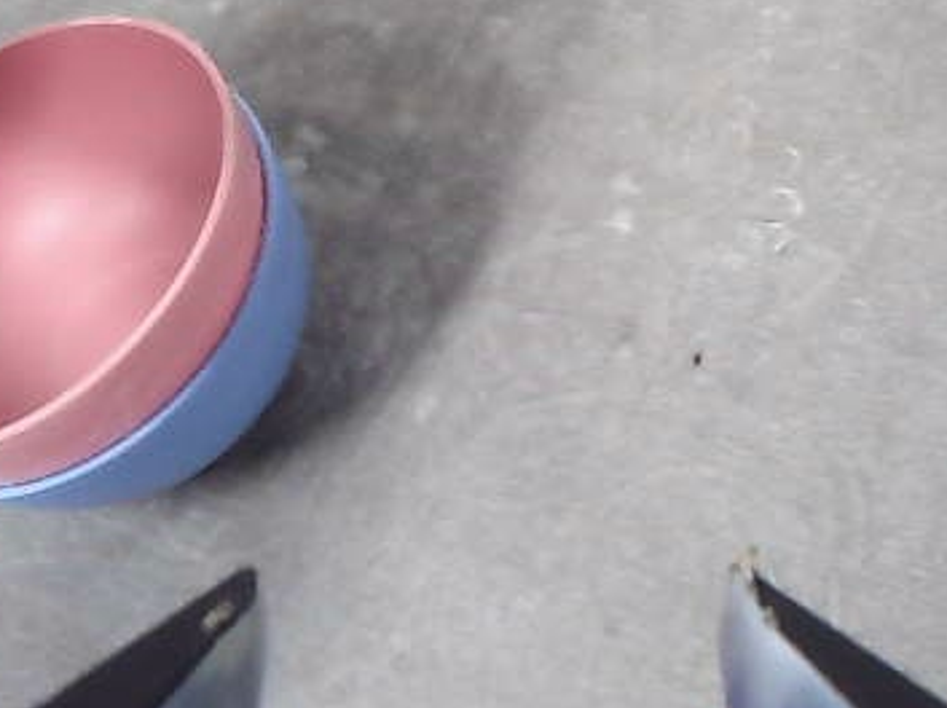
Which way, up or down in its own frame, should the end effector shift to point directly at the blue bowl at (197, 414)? down
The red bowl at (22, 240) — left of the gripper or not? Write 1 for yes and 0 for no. 1
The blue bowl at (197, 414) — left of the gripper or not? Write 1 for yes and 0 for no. 1
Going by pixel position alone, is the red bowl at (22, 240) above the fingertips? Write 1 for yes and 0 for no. 1
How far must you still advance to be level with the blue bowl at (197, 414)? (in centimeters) 17.9 cm
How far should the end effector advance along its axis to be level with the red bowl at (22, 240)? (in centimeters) 28.1 cm
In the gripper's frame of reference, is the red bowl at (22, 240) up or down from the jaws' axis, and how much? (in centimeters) down: 3.5 cm
